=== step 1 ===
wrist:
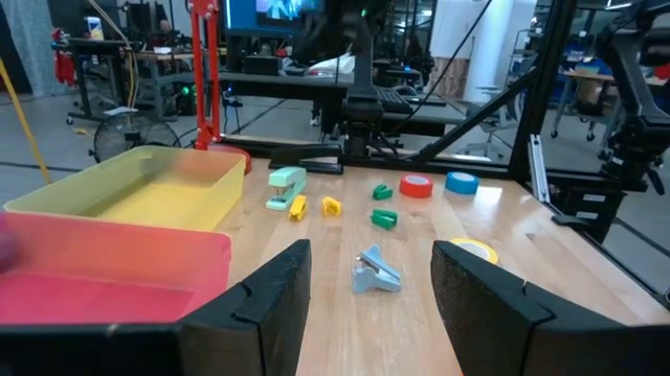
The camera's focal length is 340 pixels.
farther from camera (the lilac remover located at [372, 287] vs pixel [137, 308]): The lilac remover located at [372, 287].
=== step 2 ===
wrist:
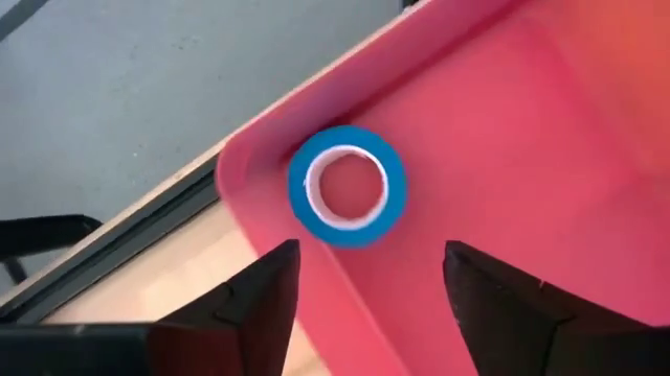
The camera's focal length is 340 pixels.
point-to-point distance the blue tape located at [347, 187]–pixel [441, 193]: 5.0 centimetres.
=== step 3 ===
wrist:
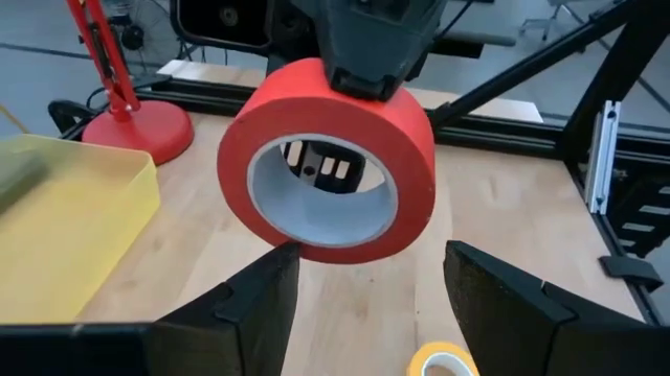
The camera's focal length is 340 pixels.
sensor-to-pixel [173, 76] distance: 65.0 centimetres.
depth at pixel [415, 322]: 32.7 centimetres.
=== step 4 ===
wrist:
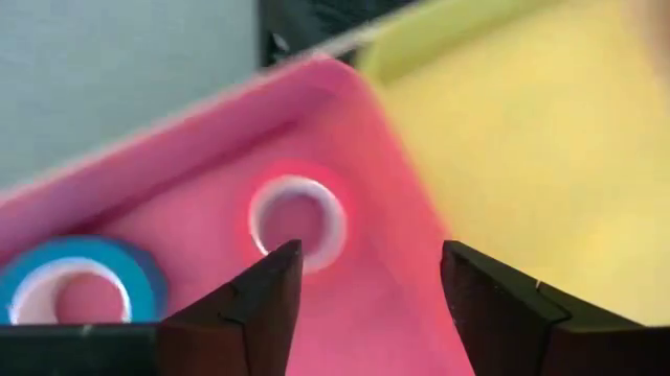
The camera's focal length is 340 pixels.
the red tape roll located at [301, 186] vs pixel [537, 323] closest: Pixel [537, 323].
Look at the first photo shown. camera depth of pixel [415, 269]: 41.5 centimetres.
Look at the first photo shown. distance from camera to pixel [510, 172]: 75.2 centimetres.
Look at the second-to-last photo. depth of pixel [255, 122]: 8.3 centimetres.
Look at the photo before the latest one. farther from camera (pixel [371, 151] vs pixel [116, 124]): Pixel [116, 124].
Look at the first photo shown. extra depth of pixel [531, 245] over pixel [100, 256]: 13.9 centimetres.
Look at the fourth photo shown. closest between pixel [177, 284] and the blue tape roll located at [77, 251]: The blue tape roll located at [77, 251].
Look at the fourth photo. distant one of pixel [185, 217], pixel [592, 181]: Pixel [592, 181].
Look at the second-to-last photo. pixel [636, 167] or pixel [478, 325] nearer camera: Pixel [478, 325].
